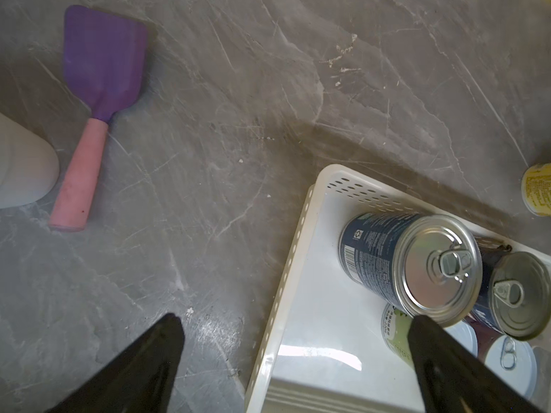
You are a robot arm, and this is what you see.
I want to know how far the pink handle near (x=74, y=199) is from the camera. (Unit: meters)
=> Roughly 0.215 m
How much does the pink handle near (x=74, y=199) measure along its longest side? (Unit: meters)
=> Roughly 0.102 m
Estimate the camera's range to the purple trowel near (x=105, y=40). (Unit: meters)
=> Roughly 0.242 m
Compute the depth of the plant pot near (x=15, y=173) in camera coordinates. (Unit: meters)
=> Roughly 0.183 m
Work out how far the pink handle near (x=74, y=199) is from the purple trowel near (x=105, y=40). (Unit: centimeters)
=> Roughly 15.3 cm
